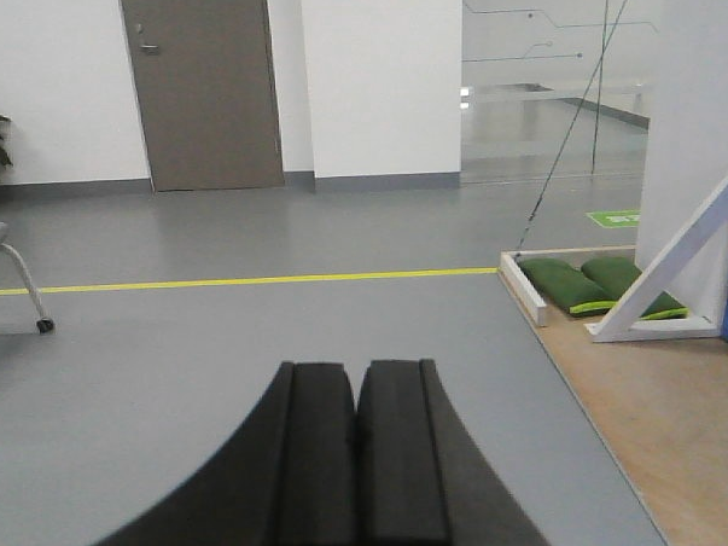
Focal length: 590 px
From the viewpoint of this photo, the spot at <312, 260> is 280.0 centimetres away.
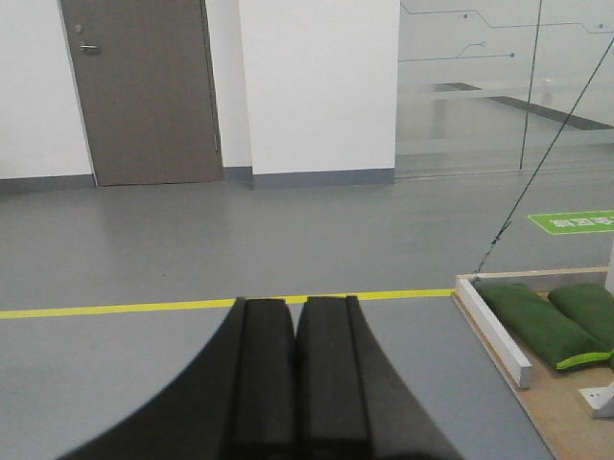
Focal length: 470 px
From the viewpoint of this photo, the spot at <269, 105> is 303.9 centimetres away.
